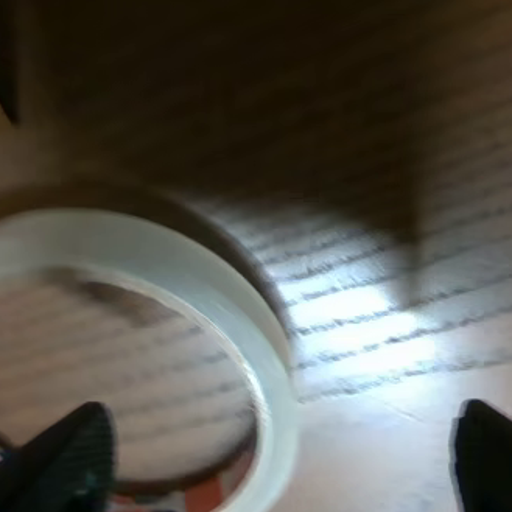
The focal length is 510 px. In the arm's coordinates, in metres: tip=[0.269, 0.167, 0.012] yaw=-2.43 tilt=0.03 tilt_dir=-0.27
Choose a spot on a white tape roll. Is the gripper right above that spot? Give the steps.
White tape roll: pixel (126, 252)
Spot straight below the gripper: (281, 383)
Offset right in the picture: about -0.032 m
Offset up in the picture: about 0.029 m
Picture right, in the arm's axes = (cos(yaw), sin(yaw)) = (cos(-2.43), sin(-2.43)) = (-0.757, -0.653)
Picture up, in the arm's axes = (-sin(yaw), cos(yaw)) = (0.653, -0.757)
Move = offset right * picture right + offset up * picture up = -0.032 * (-0.757, -0.653) + 0.029 * (0.653, -0.757) = (0.043, -0.001) m
Goal = tip + move = (0.269, 0.167) + (0.043, -0.001) = (0.312, 0.166) m
Length of the move = sqrt(0.043^2 + (-0.001)^2) = 0.043 m
Lined up (within 0.02 m)? 0.043 >= 0.02, so no
